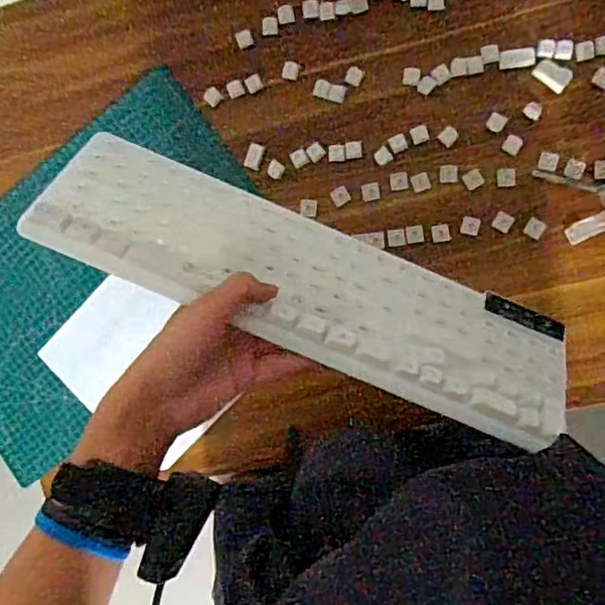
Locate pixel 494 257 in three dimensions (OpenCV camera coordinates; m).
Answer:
(0.208, -0.049, 0.661)

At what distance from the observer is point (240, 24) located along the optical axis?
68.0cm

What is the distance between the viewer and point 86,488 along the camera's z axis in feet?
1.255

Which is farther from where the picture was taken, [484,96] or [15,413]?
[15,413]

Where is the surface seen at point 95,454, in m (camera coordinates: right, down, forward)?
(-0.135, 0.099, 0.388)

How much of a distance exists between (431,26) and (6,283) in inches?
22.96

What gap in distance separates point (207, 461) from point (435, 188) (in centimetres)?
40.6

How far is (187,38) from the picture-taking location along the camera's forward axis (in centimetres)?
68.6

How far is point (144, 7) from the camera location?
68.1cm

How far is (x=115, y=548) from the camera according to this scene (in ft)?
1.282

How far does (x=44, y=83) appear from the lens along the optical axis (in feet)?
2.356

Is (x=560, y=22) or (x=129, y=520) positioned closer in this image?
(x=129, y=520)

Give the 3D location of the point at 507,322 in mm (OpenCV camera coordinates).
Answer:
(169, 17, 503)

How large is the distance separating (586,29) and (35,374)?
0.746 meters

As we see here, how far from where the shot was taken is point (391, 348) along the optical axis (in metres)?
0.450

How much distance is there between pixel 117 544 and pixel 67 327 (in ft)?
1.242

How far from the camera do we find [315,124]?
0.677 metres

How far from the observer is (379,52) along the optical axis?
0.675m

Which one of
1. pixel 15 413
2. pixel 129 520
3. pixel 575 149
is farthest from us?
pixel 15 413

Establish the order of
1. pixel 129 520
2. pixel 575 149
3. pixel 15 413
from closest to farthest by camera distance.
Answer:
1. pixel 129 520
2. pixel 575 149
3. pixel 15 413

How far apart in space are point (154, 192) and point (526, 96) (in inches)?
16.44

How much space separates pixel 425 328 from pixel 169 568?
0.256 meters

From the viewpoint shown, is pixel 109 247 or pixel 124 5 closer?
pixel 109 247
